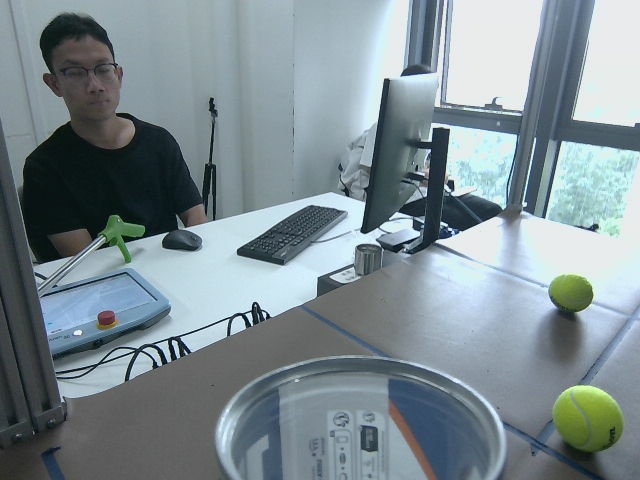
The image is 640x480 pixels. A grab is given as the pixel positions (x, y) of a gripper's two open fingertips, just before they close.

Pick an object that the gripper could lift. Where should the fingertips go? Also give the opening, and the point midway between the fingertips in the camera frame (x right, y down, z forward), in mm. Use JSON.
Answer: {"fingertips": [[545, 407], [631, 432]], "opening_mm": 84, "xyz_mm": [288, 192, 501]}

